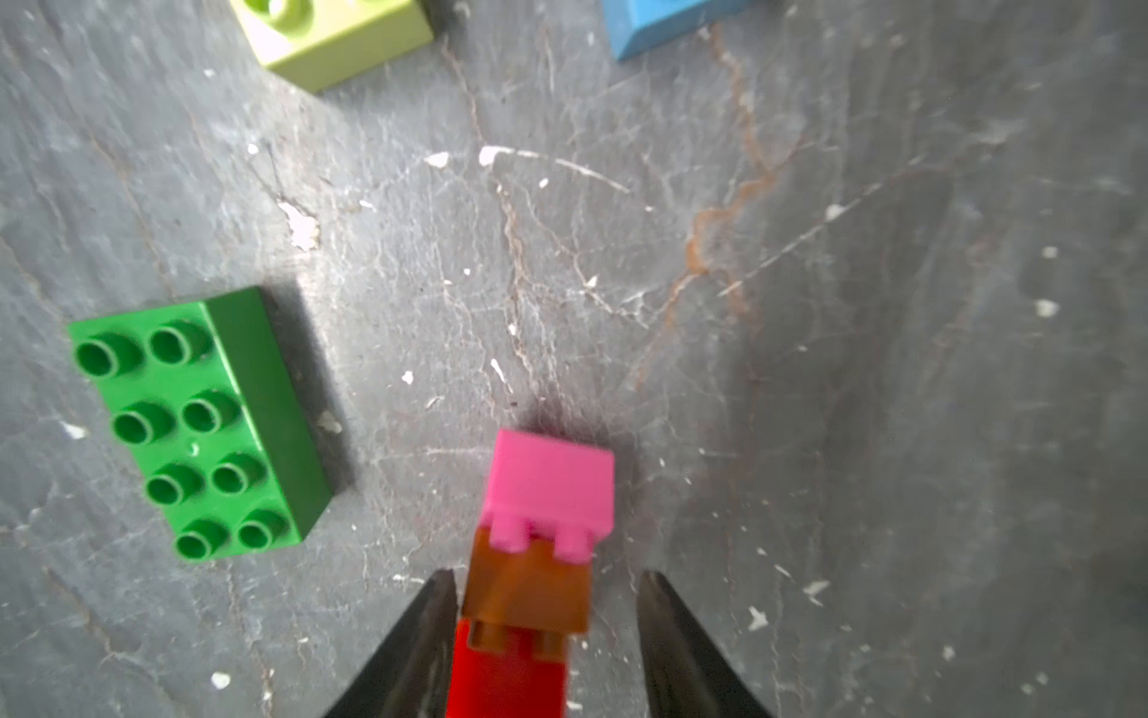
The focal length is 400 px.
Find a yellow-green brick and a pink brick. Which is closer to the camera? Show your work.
Yellow-green brick: pixel (317, 40), depth ≈ 7.6 cm
Pink brick: pixel (552, 480), depth ≈ 10.0 cm
Depths: 7.6 < 10.0
Closer to the camera: yellow-green brick
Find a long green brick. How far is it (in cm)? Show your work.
Pixel: (185, 370)
Edges: (160, 308), (248, 552)
Size in the image = √((248 - 160)² + (552 - 308)²) = 259 px
Physical size ≈ 6.0 cm
Depth = focal length × physical size / size in the image = 400 × 6.0 / 259 = 9.3 cm
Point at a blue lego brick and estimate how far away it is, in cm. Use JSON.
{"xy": [663, 26], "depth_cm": 8.3}
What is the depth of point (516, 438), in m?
0.105
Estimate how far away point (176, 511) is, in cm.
10.5
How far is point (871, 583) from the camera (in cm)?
15.3
